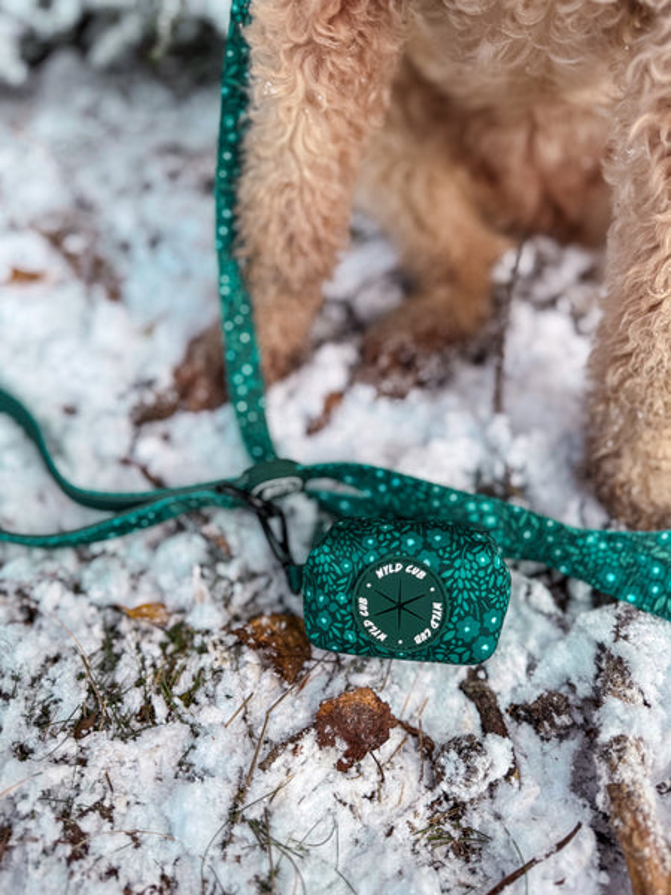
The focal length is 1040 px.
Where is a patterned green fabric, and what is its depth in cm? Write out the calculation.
Pixel: (406, 591)
Edges: (303, 583), (509, 597)
Apparent span = sqrt((509 - 303)**2 + (597 - 583)**2) = 206 px
True span ~ 8.3 cm
Distance from the camera = focal length * true span / apparent span = 1040 * 8.3 / 206 = 41.9 cm
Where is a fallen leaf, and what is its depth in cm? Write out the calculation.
Pixel: (354, 724)
Edges: (318, 743), (388, 706)
Apparent span = sqrt((388 - 318)**2 + (743 - 706)**2) = 79 px
True span ~ 3.2 cm
Distance from the camera = focal length * true span / apparent span = 1040 * 3.2 / 79 = 42.1 cm
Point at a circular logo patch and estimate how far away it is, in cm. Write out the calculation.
Pixel: (400, 603)
Edges: (370, 566), (430, 642)
Apparent span = sqrt((430 - 370)**2 + (642 - 566)**2) = 97 px
True span ~ 3.9 cm
Distance from the camera = focal length * true span / apparent span = 1040 * 3.9 / 97 = 41.8 cm
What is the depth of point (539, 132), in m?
0.558
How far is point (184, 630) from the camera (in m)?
0.459
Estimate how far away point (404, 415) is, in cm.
55.5
